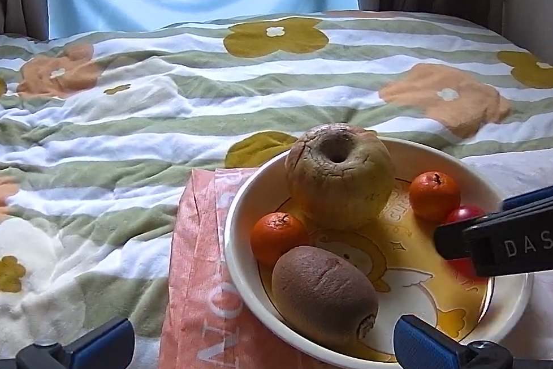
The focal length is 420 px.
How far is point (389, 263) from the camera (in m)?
0.272
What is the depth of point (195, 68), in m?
0.921
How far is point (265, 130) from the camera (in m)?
0.747
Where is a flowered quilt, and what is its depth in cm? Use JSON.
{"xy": [18, 175], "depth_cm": 71.6}
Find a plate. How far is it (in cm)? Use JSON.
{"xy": [392, 249], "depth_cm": 27.9}
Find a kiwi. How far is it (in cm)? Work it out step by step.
Position in the image: (320, 295)
Opposite edges: (275, 264), (370, 329)
Size in the image = sqrt((370 - 275)**2 + (329 - 264)**2) = 115 px
Physical size ~ 6.4 cm
Distance = focal length * physical size / size in the image = 420 * 6.4 / 115 = 23.4 cm
